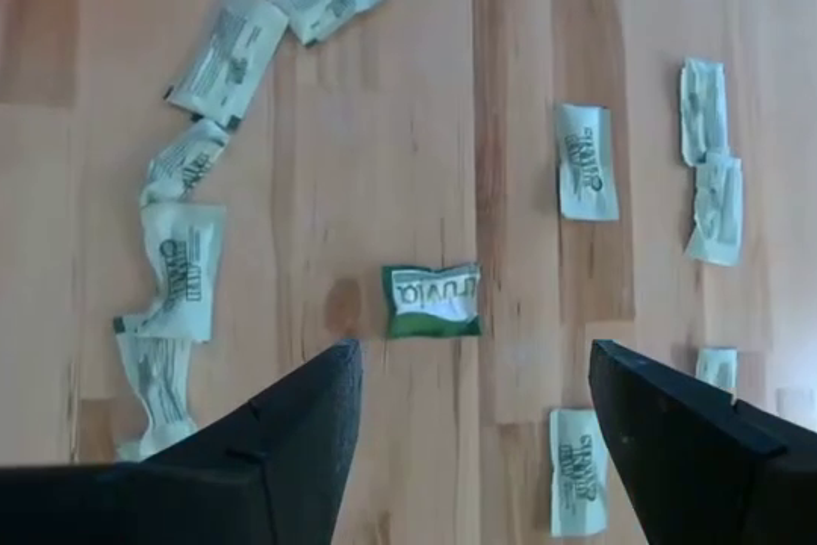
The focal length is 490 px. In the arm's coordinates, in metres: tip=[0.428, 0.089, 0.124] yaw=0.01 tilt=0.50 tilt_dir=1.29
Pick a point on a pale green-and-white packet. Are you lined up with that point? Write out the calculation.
Pale green-and-white packet: pixel (587, 182)
Where the gripper would land: (415, 342)
Gap right in the picture ~ 0.090 m
Gap up in the picture ~ 0.083 m
Picture right, in the arm's axes = (cos(yaw), sin(yaw)) = (cos(0.01), sin(0.01)) = (1.000, 0.010)
Picture up, in the arm's axes = (-sin(yaw), cos(yaw)) = (-0.010, 1.000)
Move = gap right * picture right + gap up * picture up = 0.090 * (1.000, 0.010) + 0.083 * (-0.010, 1.000) = (0.089, 0.084) m
Goal = tip + move = (0.428, 0.089) + (0.089, 0.084) = (0.517, 0.173) m
Length of the move = sqrt(0.089**2 + 0.084**2) = 0.122 m
Lined up (within 0.02 m)? 0.122 >= 0.02, so no
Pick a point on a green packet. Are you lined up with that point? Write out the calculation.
Green packet: pixel (433, 295)
Where the gripper would land: (415, 342)
Gap right in the picture ~ 0.008 m
Gap up in the picture ~ 0.022 m
Picture right, in the arm's axes = (cos(yaw), sin(yaw)) = (cos(0.01), sin(0.01)) = (1.000, 0.010)
Picture up, in the arm's axes = (-sin(yaw), cos(yaw)) = (-0.010, 1.000)
Move = gap right * picture right + gap up * picture up = 0.008 * (1.000, 0.010) + 0.022 * (-0.010, 1.000) = (0.008, 0.022) m
Goal = tip + move = (0.428, 0.089) + (0.008, 0.022) = (0.436, 0.111) m
Length of the move = sqrt(0.008**2 + 0.022**2) = 0.023 m
Lined up (within 0.02 m)? 0.023 >= 0.02, so no
